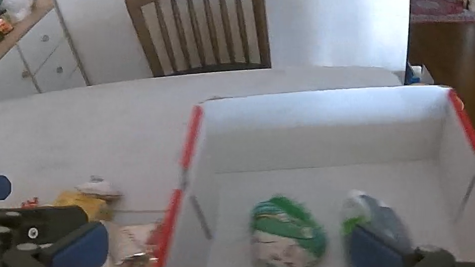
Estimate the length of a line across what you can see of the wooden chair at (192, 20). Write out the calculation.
Actual size ≈ 43.5 cm
Endpoints: (133, 26), (266, 14)
Size in the image = √((266 - 133)² + (26 - 14)²) = 134 px
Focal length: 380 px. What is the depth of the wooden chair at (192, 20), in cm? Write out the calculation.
Depth = focal length · actual size / size in the image = 380 · 43.5 / 134 = 123.4 cm
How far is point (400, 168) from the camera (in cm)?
41.4
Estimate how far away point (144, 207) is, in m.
0.448
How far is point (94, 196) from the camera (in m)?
0.434
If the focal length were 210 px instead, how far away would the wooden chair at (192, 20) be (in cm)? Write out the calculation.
Depth = focal length · actual size / size in the image = 210 · 43.5 / 134 = 68.2 cm
